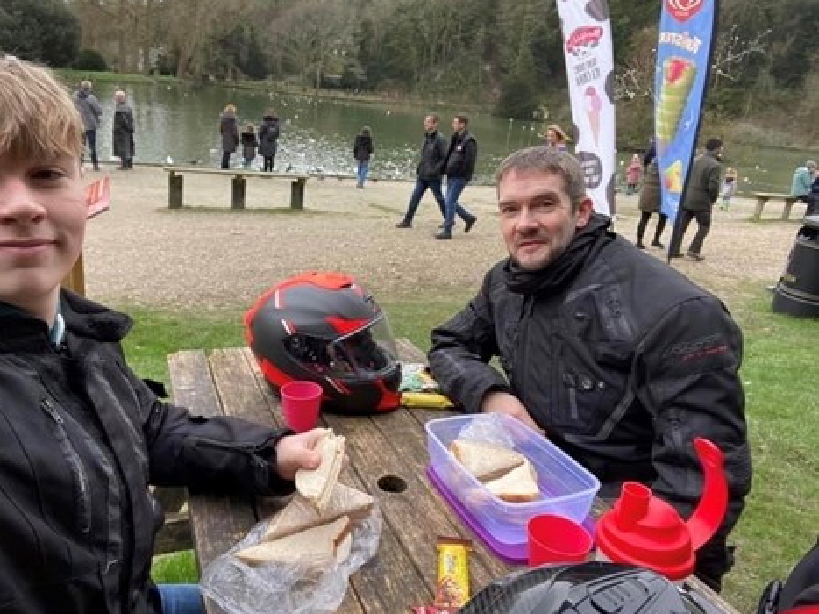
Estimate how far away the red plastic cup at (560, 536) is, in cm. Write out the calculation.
Edges: (527, 540), (593, 540)
Actual size ≈ 14.1 cm
Size in pixels = 593 - 527 = 66 px
Focal length ≈ 650 px
Distance = focal length * actual size / size in pixels = 650 * 14.1 / 66 = 138.9 cm
